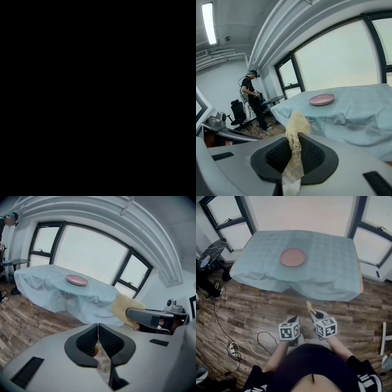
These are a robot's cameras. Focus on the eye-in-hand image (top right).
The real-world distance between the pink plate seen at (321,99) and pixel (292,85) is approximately one hundred forty-two centimetres.
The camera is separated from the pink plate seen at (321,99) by sixty-six centimetres.
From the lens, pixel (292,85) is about one hundred ninety-nine centimetres away.
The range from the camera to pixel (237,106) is two hundred seven centimetres.
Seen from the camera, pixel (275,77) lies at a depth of two hundred twenty-two centimetres.
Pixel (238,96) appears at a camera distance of two hundred twenty centimetres.
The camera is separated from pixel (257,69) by two hundred forty centimetres.
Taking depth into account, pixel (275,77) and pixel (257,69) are eighty-eight centimetres apart.
